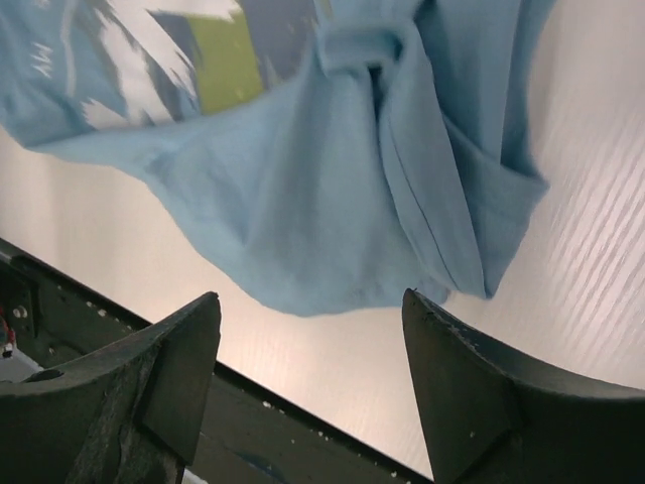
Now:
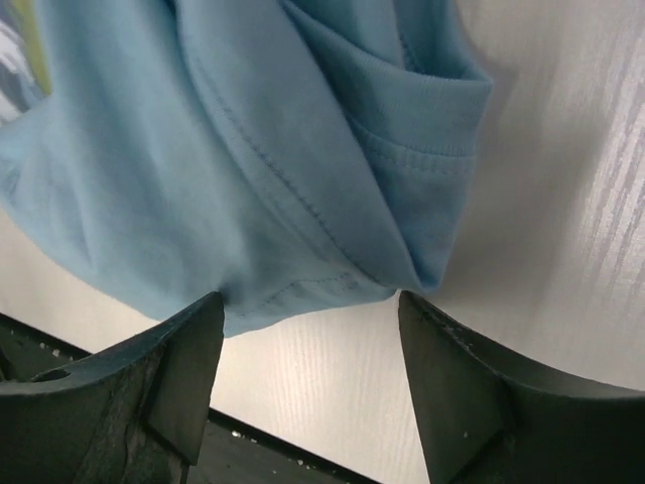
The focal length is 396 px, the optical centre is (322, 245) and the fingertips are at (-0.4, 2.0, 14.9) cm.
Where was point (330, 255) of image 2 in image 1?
[437, 270]
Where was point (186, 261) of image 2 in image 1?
[310, 253]
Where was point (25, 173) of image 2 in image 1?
[183, 165]
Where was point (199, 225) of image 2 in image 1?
[333, 231]
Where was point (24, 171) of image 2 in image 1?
[182, 163]
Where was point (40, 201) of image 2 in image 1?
[197, 187]
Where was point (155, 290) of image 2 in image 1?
[281, 270]
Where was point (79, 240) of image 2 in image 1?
[237, 223]
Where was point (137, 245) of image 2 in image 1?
[285, 236]
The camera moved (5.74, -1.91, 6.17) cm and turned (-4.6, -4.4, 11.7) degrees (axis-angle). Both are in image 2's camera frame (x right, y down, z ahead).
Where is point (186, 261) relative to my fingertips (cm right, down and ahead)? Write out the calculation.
In image 1: (310, 253)
Lens distortion: small
With the camera's turn undone = (310, 253) rotated by (4.6, 4.4, -11.7) degrees = (339, 221)
Parallax in x = 339 - 186 = 153 px
Pixels from centre = 339 - 322 = 17 px
Depth = (focal length × move right - pixels from centre × move ahead) / parallax = (396 × 5.74 - 17 × 6.17) / 153 = (2273.04 - 104.89) / 153 = 2168.15 / 153 = 14.2 cm
Right of the camera = (x - centre x) × depth / focal length = (186 - 322) × 14.2 / 396 = -4.9 cm
Down from the camera = (y - centre y) × depth / focal length = (261 - 245) × 14.2 / 396 = 0.6 cm
From the fingertips = (right, down, depth) - fingertips = (-4.9, 0.6, 14.2) - (-0.4, 2.0, 14.9) = (-4.5, -1.4, -0.7) cm
Between the fingers? maybe
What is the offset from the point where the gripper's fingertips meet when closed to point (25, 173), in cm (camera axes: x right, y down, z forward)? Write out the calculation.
In image 1: (183, 165)
Lens distortion: small
With the camera's turn undone = (183, 165) rotated by (4.6, 4.4, -11.7) degrees = (198, 161)
Parallax in x = 198 - 25 = 173 px
Pixels from centre = 198 - 322 = -124 px
Depth = (focal length × move right - pixels from centre × move ahead) / parallax = (396 × 5.74 - (-124) × 6.17) / 173 = (2273.04 - (-765.08)) / 173 = 3038.12 / 173 = 17.6 cm
Right of the camera ≈ -13.4 cm
Down from the camera ≈ -3.2 cm
From the fingertips = (right, down, depth) - fingertips = (-13.4, -3.2, 17.6) - (-0.4, 2.0, 14.9) = (-13.0, -5.2, 2.7) cm
Between the fingers? no
